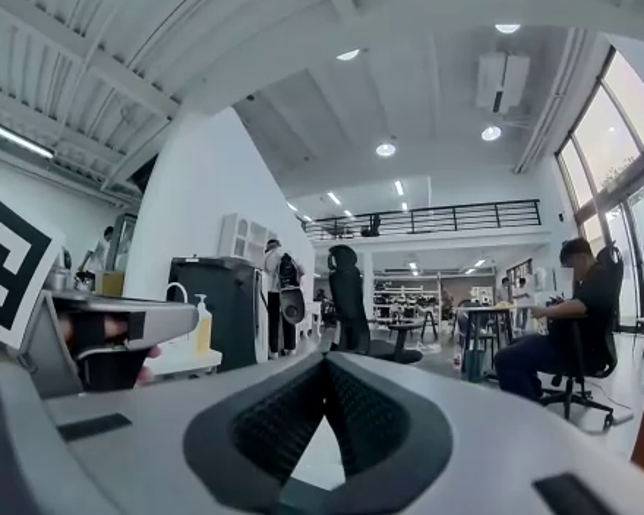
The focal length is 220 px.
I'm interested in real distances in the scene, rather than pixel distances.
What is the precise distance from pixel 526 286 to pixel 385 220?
4.589m

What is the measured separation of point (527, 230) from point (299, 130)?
23.623 ft

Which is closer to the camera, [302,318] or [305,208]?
[302,318]

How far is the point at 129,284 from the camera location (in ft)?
4.160

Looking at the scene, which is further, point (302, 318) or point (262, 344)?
point (302, 318)

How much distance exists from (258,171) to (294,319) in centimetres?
244.4

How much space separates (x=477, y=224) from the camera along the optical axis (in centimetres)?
555.3

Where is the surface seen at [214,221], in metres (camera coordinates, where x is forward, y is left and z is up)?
(2.693, 1.405, 0.455)

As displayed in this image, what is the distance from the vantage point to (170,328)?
154 mm

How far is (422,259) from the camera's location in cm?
659.5

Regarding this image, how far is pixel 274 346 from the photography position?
2.744 m

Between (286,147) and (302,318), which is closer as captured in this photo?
(302,318)

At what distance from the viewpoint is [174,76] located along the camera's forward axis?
142.9 cm

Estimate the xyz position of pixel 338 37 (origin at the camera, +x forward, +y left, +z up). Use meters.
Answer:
(1.040, -0.107, 1.417)

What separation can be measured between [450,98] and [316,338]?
6682mm

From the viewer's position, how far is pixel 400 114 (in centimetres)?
523.6

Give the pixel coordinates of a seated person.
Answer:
(570, 331)

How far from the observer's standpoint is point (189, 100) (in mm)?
1577
